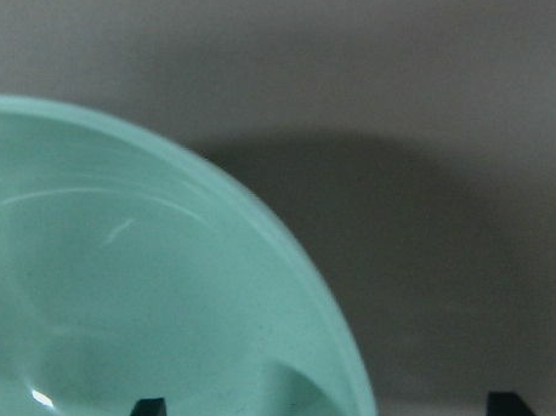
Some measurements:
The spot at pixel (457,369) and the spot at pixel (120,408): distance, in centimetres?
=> 11.2 centimetres
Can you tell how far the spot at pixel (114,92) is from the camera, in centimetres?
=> 18.3 centimetres
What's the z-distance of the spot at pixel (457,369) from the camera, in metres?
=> 0.185 metres
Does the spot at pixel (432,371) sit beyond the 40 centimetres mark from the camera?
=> no
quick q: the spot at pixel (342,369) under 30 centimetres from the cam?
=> yes
